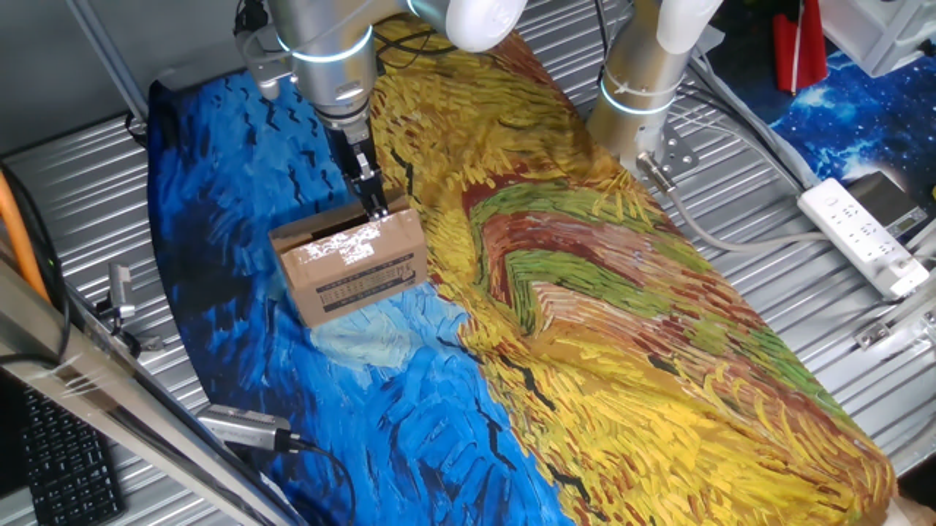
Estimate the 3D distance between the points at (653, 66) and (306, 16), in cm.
56.6
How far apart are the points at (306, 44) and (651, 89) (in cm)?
58.4
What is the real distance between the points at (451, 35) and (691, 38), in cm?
47.7
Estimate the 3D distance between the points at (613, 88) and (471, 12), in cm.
51.6
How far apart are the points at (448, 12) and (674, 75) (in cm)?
52.4
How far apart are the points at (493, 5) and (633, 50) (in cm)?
44.0
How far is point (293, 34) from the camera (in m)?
0.67
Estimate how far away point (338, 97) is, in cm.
74.9
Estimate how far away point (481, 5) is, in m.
0.63
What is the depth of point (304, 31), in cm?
66.3
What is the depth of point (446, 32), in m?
0.66
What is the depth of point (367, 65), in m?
0.74
